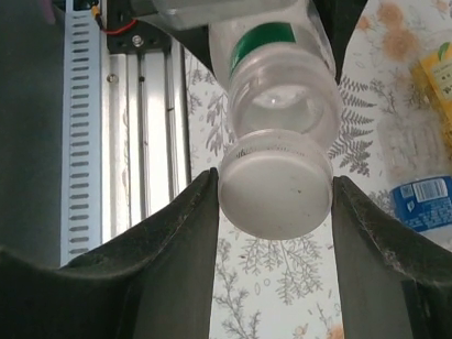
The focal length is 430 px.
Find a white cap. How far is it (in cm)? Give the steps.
Pixel: (272, 183)
Endpoints: (275, 130), (275, 239)
Span in the image = 239 - 130 = 109 px
Physical span ≈ 3.8 cm
Depth = focal length * physical span / span in the image = 430 * 3.8 / 109 = 15.0 cm
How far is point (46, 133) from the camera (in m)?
0.463
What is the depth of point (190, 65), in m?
0.493
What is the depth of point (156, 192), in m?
0.452
